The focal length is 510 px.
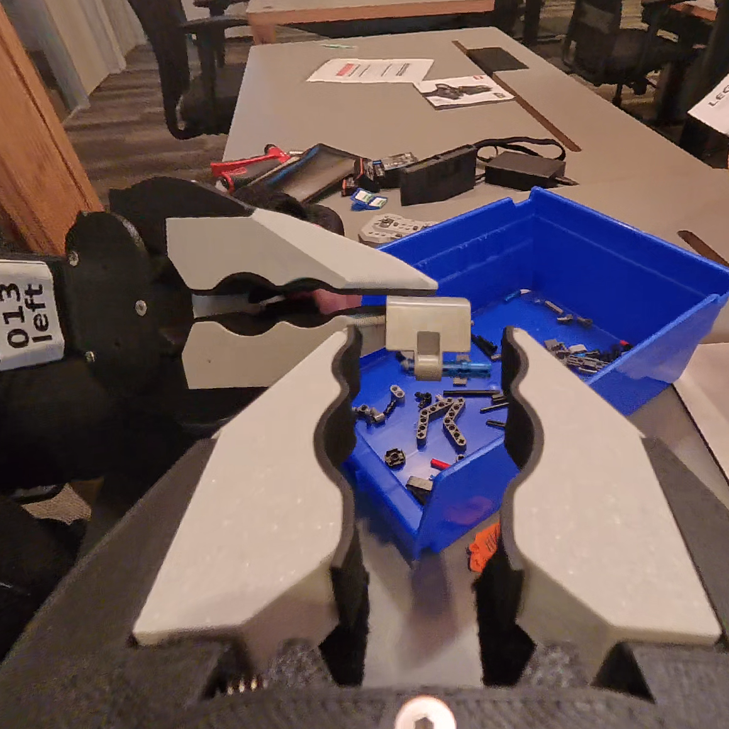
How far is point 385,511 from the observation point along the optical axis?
12.26 inches

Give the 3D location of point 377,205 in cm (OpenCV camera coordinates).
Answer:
(2.3, -21.7, 71.3)

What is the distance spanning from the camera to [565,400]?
0.098m

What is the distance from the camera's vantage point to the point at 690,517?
0.071 m

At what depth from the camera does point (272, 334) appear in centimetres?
17.4

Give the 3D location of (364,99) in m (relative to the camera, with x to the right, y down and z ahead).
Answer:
(0.010, -0.562, 1.113)

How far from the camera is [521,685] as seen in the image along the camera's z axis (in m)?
0.055

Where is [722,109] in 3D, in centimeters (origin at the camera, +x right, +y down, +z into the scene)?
(27.9, -19.7, 36.6)

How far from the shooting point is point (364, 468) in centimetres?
32.0

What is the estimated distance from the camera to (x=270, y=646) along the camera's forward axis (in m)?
0.065

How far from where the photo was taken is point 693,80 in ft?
7.922

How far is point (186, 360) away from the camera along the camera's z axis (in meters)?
0.199

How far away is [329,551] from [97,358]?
18.2cm

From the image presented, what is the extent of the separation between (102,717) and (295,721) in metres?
0.022
